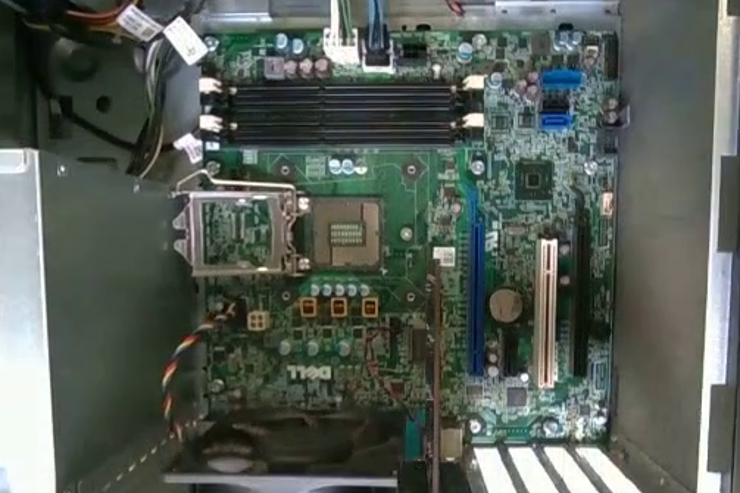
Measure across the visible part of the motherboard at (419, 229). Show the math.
Physical size ≈ 24.7 cm
Opposite edges: (186, 219), (614, 238)
Size in the image = √((614 - 186)² + (238 - 219)²) = 428 px
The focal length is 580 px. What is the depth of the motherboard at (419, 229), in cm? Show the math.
Depth = focal length · physical size / size in the image = 580 · 24.7 / 428 = 33.5 cm
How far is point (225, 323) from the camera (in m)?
0.351
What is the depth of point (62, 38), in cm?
34.8
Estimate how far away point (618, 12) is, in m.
0.339
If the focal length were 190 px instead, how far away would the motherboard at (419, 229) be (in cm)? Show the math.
Depth = focal length · physical size / size in the image = 190 · 24.7 / 428 = 11.0 cm
